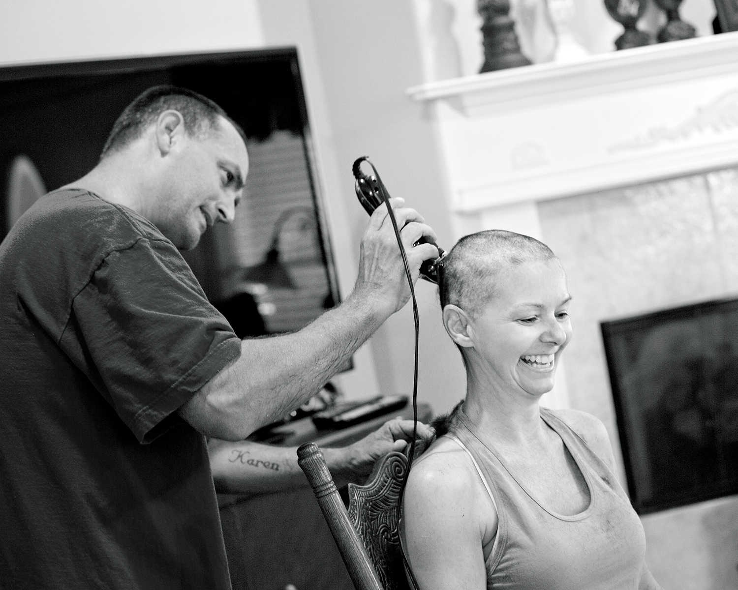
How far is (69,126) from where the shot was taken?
7.59 feet

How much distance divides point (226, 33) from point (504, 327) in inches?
74.0

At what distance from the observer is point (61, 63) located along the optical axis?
2297 mm

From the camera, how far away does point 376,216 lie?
1.26 metres

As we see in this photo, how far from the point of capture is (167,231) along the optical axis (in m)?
1.44

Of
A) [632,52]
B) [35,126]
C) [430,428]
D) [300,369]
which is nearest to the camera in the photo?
[300,369]

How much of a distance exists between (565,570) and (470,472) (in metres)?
0.18

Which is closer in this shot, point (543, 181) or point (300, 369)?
point (300, 369)

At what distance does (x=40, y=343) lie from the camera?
1.17 metres

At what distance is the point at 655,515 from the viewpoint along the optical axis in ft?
9.98

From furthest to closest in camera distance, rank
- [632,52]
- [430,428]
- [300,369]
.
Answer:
[632,52], [430,428], [300,369]

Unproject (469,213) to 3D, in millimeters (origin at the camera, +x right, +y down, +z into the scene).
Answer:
(312, -255, 2857)

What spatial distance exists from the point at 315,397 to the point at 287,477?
1.15m

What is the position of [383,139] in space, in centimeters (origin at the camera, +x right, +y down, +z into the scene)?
(5, -50, 296)

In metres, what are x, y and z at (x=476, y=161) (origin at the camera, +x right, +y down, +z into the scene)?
(0.33, -0.41, 2.84)

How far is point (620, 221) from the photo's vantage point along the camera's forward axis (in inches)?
117

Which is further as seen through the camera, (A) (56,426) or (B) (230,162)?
(B) (230,162)

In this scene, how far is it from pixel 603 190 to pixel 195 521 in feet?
6.76

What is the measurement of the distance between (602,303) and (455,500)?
6.08 ft

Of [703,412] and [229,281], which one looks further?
[703,412]

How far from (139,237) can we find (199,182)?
0.31m

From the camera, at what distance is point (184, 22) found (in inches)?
111

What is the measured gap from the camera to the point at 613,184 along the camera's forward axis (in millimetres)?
2885
